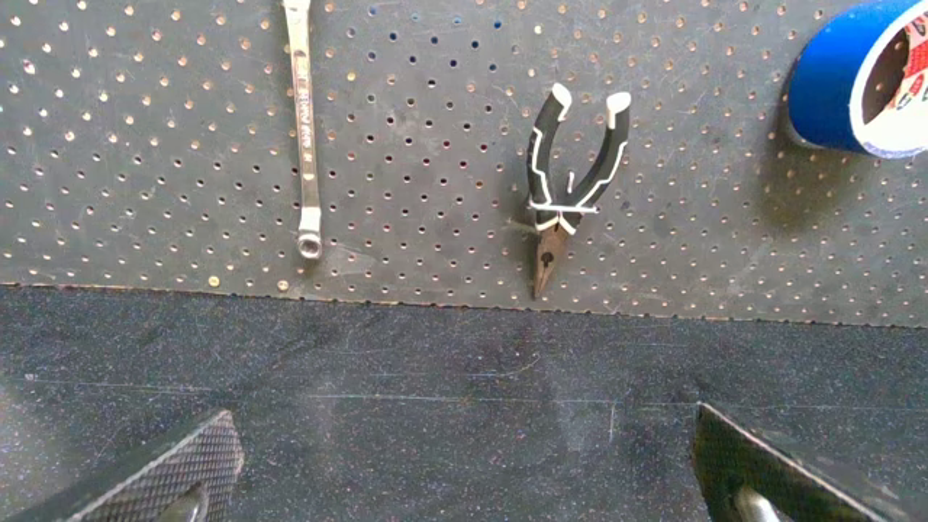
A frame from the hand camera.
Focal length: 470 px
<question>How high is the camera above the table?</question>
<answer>23.0 cm</answer>
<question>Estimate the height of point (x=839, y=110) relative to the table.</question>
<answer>18.2 cm</answer>
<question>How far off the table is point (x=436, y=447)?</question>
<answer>0.0 cm</answer>
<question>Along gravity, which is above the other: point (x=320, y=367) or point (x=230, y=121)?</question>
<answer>point (x=230, y=121)</answer>
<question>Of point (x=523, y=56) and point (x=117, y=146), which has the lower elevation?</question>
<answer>point (x=117, y=146)</answer>
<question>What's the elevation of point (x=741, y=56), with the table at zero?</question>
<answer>20.2 cm</answer>
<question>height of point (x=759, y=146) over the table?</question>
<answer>14.6 cm</answer>
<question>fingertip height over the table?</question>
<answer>14.9 cm</answer>
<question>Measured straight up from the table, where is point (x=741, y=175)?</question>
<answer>12.4 cm</answer>
